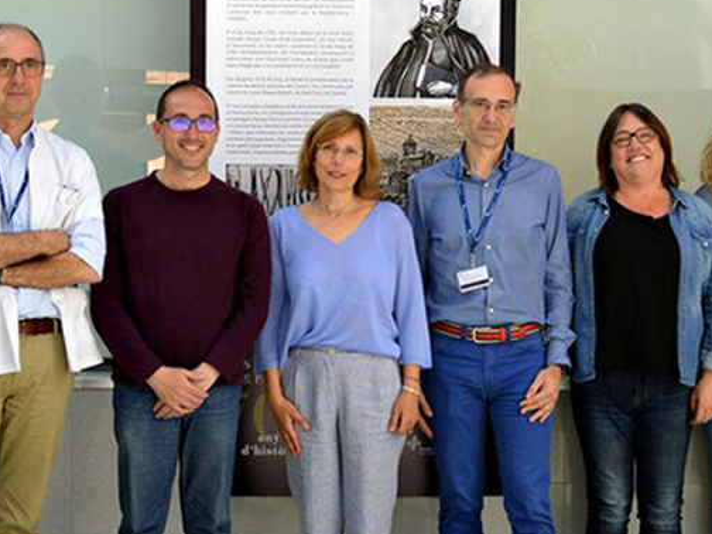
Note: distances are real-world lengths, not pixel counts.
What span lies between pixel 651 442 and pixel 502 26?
168 centimetres

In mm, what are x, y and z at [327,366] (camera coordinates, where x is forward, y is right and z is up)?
(3973, -92, -317)

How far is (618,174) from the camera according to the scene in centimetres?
430

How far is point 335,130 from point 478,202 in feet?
1.76

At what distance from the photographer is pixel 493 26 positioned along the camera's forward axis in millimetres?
4730

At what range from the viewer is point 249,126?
15.5 feet

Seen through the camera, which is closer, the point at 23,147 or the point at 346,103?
the point at 23,147

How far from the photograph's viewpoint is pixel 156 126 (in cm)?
401

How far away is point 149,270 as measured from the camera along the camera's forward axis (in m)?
3.88

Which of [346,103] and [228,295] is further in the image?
[346,103]

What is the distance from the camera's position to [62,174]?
3.88 m

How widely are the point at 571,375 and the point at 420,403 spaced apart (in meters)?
0.54

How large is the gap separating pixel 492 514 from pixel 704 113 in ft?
6.09

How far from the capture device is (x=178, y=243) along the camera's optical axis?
12.8 feet

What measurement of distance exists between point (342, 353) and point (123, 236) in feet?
2.55

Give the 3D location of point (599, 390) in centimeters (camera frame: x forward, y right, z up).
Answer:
(417, 82, -42)

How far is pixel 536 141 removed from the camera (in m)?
5.03

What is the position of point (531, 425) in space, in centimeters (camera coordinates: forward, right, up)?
(405, 58, -52)

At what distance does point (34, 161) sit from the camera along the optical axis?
3846mm

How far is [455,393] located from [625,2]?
1954 mm
